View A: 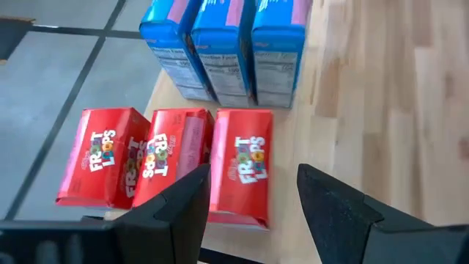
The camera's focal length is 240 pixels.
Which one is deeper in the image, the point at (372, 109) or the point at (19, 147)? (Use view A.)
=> The point at (19, 147), it's more distant.
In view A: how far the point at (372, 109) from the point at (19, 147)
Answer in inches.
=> 80.2 inches or so.
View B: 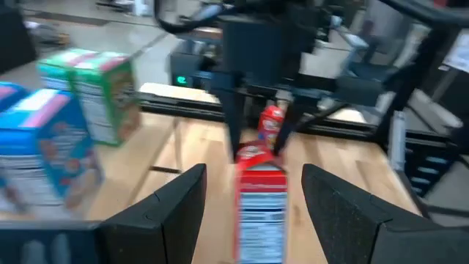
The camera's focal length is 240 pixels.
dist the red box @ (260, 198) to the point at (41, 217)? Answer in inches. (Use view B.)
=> approx 9.4 inches
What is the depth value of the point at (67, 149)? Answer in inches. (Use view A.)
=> 58.8 inches from the camera.
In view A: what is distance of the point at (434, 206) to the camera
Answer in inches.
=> The point at (434, 206) sits about 13.8 inches away.
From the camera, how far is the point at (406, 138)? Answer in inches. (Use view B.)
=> 27.0 inches or so.
